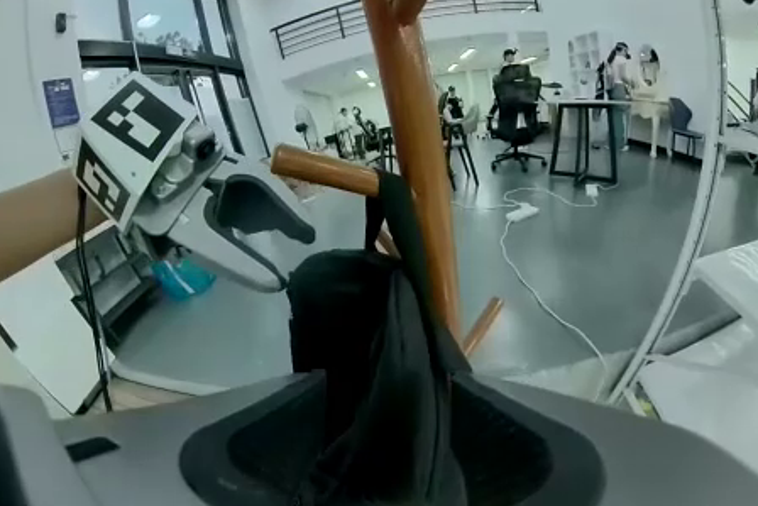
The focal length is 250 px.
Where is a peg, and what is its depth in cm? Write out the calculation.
Location: (329, 173)
Edge pixels: (271, 158), (378, 182)
Apparent span = √((378 − 271)² + (182 − 158)²) = 110 px
Physical span ≈ 6.2 cm
Distance = focal length × physical span ÷ apparent span = 250 × 6.2 ÷ 110 = 14.1 cm
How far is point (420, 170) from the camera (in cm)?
16.3
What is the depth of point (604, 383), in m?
0.727
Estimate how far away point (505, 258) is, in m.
1.335
